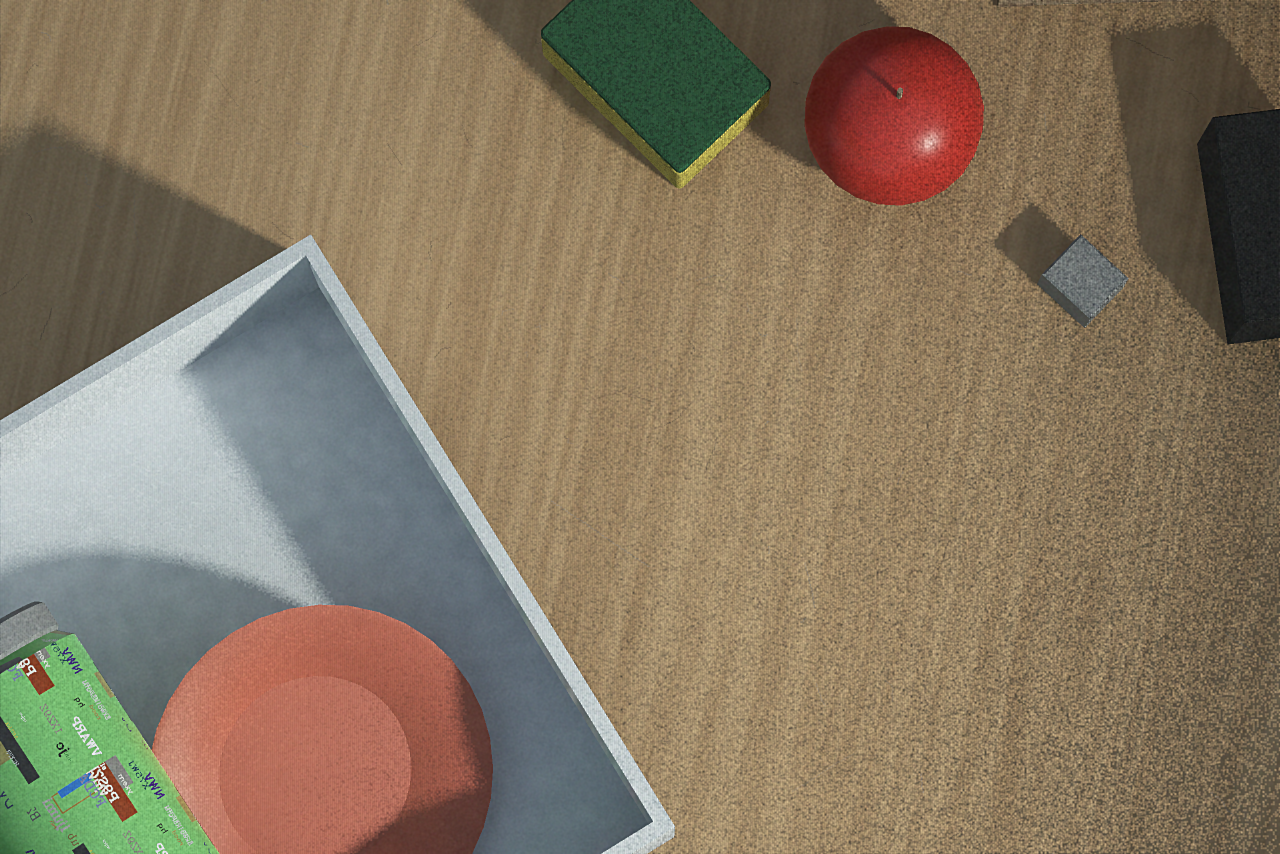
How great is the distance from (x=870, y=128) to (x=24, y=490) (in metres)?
0.410

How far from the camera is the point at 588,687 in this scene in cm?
171.1

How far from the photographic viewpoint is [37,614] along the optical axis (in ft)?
5.485

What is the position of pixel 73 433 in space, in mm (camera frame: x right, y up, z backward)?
(-253, -3, -1800)

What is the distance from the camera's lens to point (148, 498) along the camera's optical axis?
5.896 feet

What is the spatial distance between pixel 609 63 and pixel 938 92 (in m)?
0.149

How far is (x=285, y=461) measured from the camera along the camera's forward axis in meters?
1.800

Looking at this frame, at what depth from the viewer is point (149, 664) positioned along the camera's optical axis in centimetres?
178.5

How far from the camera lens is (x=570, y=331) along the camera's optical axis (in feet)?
5.944

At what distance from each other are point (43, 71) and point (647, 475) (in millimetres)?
332

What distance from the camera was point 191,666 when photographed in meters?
1.785

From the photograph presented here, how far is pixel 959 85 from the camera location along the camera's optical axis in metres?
1.764

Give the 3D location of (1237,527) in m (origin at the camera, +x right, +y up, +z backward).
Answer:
(0.267, -0.045, -1.797)

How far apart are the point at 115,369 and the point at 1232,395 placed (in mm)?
497
